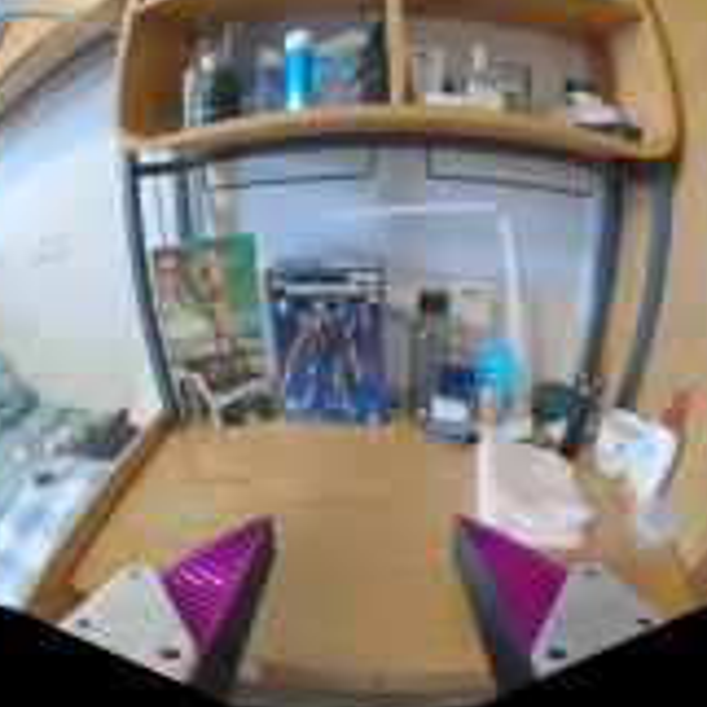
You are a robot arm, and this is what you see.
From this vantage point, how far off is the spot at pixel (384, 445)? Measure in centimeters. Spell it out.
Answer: sixty-eight centimetres
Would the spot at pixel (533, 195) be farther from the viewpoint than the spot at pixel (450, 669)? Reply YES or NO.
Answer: YES
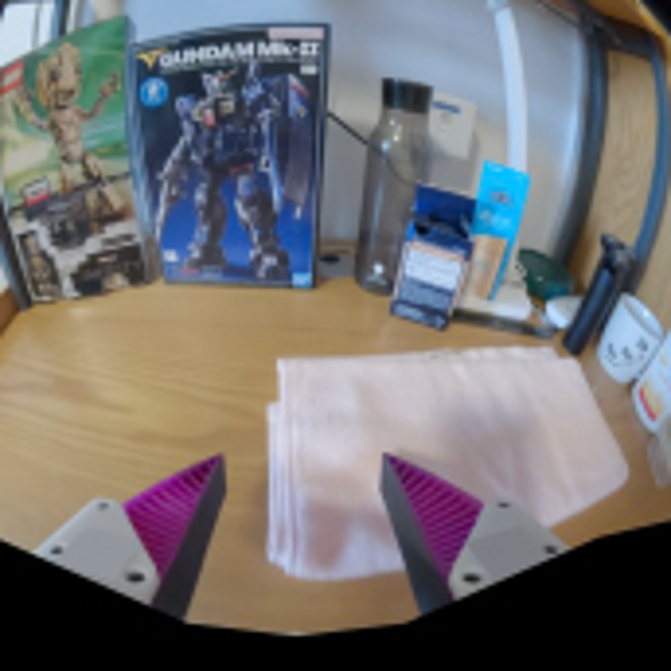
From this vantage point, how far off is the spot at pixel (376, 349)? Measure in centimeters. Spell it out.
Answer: thirty-five centimetres
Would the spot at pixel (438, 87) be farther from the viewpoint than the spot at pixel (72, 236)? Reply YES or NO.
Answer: YES
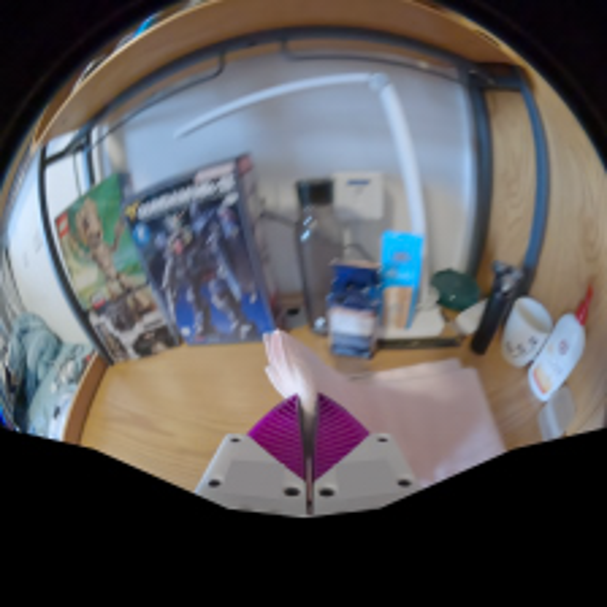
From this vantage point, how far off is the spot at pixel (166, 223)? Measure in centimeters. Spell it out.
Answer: twenty-seven centimetres
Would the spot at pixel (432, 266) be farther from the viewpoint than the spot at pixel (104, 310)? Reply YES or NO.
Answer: YES
